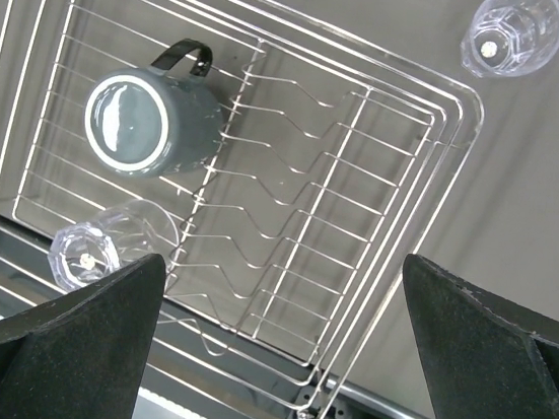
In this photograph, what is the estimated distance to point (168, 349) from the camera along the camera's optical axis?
0.46 metres

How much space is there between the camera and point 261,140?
39.9 cm

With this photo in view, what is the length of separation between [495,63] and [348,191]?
0.17 metres

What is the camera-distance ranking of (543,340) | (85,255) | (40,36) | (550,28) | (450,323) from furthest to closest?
(40,36) > (85,255) > (550,28) > (450,323) > (543,340)

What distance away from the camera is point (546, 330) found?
0.08 m

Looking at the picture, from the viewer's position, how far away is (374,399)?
42.5 centimetres

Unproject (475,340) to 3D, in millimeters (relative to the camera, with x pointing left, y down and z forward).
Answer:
(-46, 31, 91)

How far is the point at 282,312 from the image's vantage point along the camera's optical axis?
42.7 centimetres

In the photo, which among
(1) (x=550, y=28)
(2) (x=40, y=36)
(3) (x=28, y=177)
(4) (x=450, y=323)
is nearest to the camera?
(4) (x=450, y=323)

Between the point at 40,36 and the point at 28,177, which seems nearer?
the point at 40,36

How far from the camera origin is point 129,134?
30.5 cm

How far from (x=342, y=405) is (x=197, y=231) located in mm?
247

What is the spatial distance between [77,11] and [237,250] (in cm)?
29.8

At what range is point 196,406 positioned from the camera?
0.47 meters

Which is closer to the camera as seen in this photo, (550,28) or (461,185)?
(550,28)

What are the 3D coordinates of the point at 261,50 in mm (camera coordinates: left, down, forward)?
(17, -153, 382)

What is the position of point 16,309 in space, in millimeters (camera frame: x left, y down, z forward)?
(323, 124, 495)

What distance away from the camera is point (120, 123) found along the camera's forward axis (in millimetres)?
305

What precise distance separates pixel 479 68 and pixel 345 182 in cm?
15.3

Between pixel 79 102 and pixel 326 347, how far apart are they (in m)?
0.37

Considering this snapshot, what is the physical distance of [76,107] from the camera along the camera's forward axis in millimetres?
430

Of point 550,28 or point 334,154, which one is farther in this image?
point 334,154
